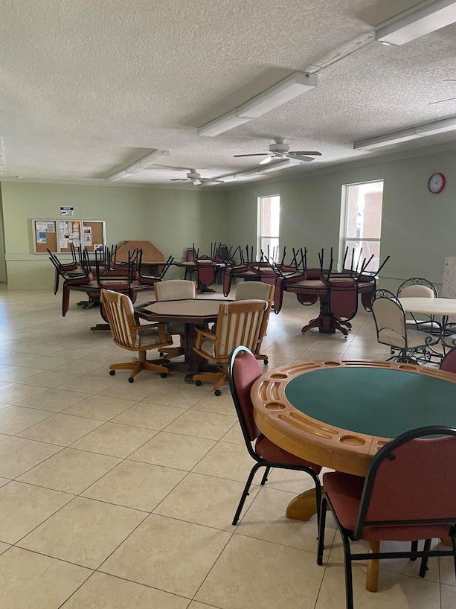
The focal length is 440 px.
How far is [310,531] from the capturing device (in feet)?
6.93

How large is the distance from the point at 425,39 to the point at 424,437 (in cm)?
280

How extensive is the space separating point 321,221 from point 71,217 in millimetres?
6325

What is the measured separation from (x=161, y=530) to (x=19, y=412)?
194cm

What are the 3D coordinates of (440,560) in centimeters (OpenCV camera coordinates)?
(92, 111, 191)

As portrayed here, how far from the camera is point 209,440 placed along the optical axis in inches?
118

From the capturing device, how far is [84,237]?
1142cm

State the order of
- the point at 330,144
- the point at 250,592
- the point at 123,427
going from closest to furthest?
1. the point at 250,592
2. the point at 123,427
3. the point at 330,144

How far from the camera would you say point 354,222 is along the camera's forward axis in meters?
8.80

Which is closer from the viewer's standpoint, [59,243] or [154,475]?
[154,475]

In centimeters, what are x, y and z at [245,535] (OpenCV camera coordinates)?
(8, 108, 206)

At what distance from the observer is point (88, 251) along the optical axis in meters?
11.5

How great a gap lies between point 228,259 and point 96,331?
481 cm

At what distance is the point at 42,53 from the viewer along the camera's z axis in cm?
327

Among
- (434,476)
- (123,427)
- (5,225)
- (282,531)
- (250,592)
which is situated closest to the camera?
(434,476)

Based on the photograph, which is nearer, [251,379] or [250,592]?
[250,592]

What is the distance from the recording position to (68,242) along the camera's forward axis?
37.1 feet

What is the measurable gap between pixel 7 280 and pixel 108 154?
19.9 feet

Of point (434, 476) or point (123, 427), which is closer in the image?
point (434, 476)

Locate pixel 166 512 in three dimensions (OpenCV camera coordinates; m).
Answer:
(-0.31, 1.05, 2.22)

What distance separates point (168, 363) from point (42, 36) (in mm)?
2955

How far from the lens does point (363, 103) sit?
4.55 meters

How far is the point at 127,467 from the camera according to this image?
266 cm
